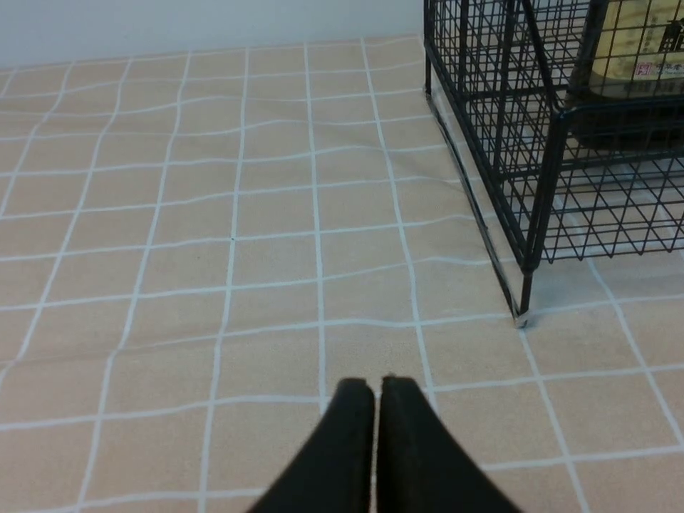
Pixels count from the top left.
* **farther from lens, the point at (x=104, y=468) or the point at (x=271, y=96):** The point at (x=271, y=96)
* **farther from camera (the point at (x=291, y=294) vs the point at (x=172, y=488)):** The point at (x=291, y=294)
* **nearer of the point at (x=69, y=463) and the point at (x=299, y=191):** The point at (x=69, y=463)
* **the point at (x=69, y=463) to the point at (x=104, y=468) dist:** 1.5 centimeters
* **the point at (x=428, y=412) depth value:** 9.9 centimeters
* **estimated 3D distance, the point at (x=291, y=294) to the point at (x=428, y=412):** 24.2 centimeters
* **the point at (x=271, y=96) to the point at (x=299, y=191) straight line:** 12.6 centimeters
